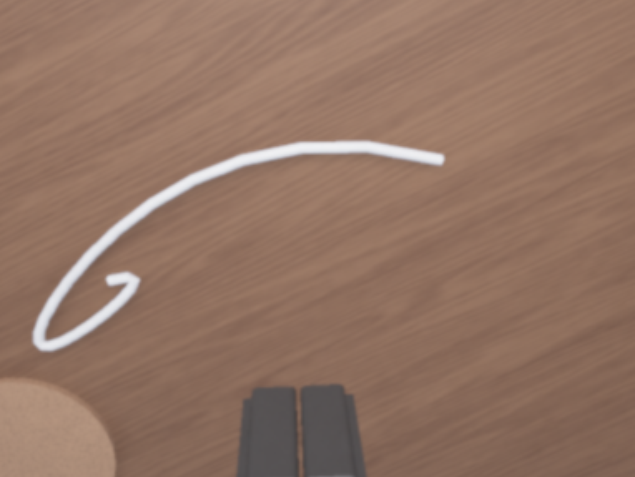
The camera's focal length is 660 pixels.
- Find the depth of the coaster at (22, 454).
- approx. 348 millimeters
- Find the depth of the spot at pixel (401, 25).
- approx. 281 millimeters
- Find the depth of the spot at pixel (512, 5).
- approx. 280 millimeters
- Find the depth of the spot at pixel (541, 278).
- approx. 330 millimeters
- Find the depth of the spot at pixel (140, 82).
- approx. 284 millimeters
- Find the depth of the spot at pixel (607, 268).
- approx. 329 millimeters
